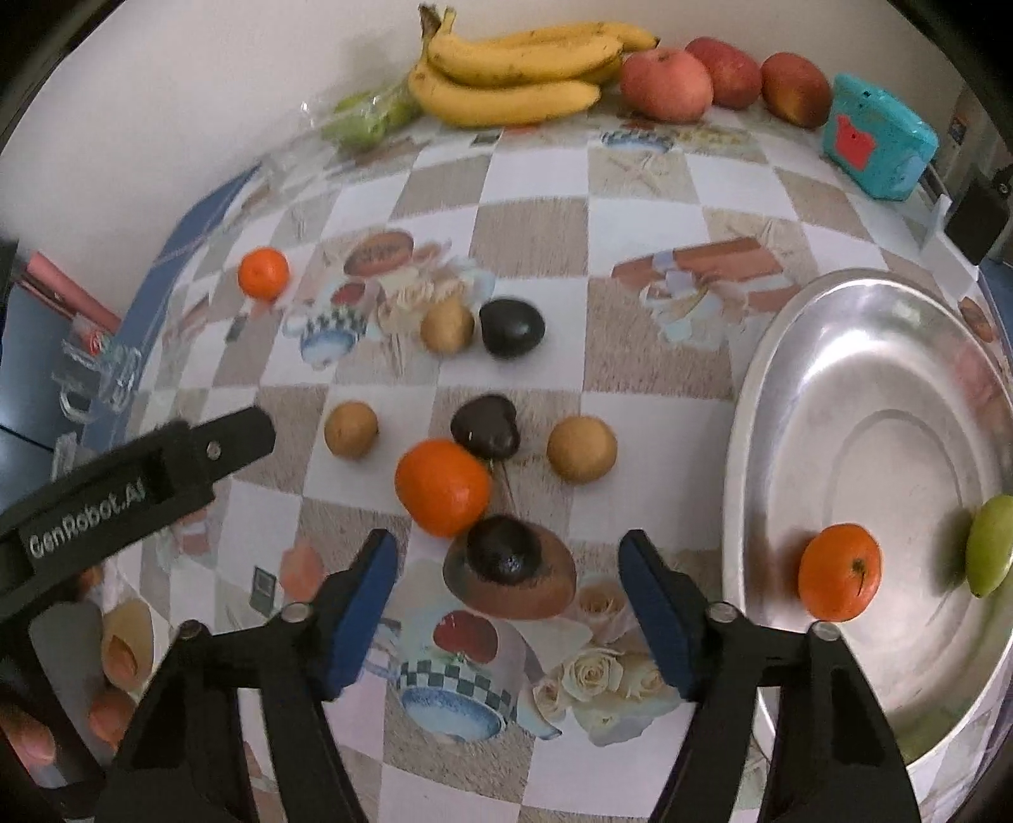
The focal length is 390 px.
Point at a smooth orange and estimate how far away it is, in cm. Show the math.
Position in the image: (441, 484)
Edges: (407, 452), (476, 520)
Size in pixels = √((476 − 407)² + (520 − 452)²) = 97 px
True size ≈ 3.5 cm
Distance = focal length × true size ÷ size in pixels = 390 × 3.5 ÷ 97 = 14.1 cm
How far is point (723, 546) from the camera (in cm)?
10.1
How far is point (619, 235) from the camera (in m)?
0.181
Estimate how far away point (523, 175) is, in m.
0.212
